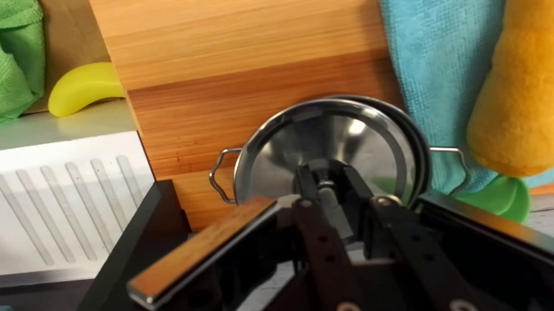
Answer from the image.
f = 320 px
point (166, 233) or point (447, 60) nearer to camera point (447, 60)
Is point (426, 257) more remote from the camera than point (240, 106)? no
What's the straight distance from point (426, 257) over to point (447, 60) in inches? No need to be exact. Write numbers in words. five inches
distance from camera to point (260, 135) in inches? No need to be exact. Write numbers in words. seven inches
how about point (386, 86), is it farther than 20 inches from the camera no
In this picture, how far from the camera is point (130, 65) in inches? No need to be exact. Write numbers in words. seven inches
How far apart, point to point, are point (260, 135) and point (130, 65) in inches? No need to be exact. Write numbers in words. three inches
